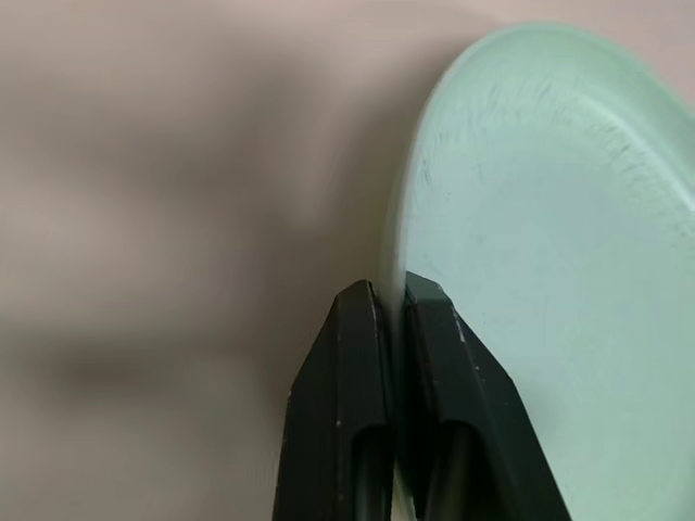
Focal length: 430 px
* **estimated depth of the green plate at pixel x=565, y=250:** 14.4 cm
* **estimated depth of the point at x=411, y=475:** 6.8 cm
* **estimated depth of the point at x=345, y=71:** 13.5 cm
* **estimated depth of the point at x=235, y=227:** 11.0 cm
* **estimated depth of the point at x=332, y=123:** 12.8 cm
